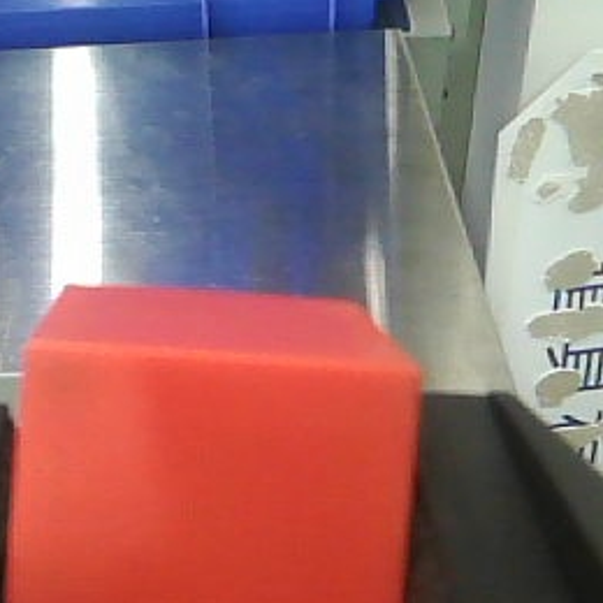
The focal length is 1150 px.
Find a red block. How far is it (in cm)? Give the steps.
Pixel: (221, 441)
Opposite edges: (11, 502), (407, 530)
Size in pixels = √((407 − 11)² + (530 − 502)²) = 397 px
True size ≈ 3.2 cm
Distance from the camera = focal length × true size / size in pixels = 1150 × 3.2 / 397 = 9.3 cm
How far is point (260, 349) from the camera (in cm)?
9.7
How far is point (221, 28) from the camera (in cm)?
60.5
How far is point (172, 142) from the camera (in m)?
0.527
